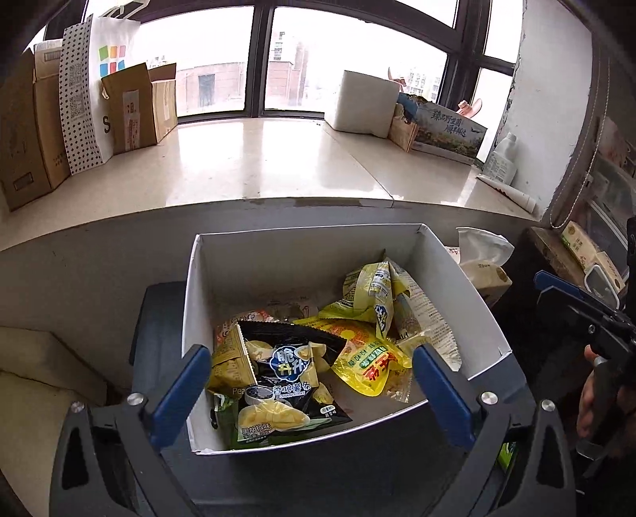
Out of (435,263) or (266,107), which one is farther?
(266,107)

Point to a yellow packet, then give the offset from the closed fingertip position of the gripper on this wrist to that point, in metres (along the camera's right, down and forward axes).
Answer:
(370, 362), offset (0.056, 0.051, 0.096)

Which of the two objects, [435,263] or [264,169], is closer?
[435,263]

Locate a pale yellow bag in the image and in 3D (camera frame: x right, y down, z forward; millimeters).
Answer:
(374,294), at (64, 21, 255)

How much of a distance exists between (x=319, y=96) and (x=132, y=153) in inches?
23.40

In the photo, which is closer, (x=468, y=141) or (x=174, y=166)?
(x=174, y=166)

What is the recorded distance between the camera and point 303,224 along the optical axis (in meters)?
0.31

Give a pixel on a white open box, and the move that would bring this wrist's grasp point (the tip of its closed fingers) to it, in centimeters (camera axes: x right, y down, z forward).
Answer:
[449, 278], offset (16.7, -3.1, 13.7)

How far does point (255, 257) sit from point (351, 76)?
53.2 centimetres

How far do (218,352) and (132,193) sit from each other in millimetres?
267

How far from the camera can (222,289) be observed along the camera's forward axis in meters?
0.29

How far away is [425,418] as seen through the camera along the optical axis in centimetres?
23.8

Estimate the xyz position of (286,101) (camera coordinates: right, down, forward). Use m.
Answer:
(-0.090, -0.563, 0.642)

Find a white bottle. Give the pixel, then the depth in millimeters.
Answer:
[503,159], 494 millimeters

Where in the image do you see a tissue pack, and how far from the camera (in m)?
[485,267], 0.326 m

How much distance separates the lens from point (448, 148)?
0.58 metres

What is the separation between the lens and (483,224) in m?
0.40

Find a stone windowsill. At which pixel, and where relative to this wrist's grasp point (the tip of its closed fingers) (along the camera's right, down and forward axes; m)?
(278, 159), offset (-0.058, -0.227, 0.241)

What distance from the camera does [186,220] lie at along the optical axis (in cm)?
26.5

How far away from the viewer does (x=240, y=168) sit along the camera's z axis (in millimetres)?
332

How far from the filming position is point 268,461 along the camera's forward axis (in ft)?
0.63

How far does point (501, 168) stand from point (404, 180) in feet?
1.45

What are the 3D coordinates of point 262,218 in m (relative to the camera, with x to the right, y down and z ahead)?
(-0.064, -0.070, 0.293)
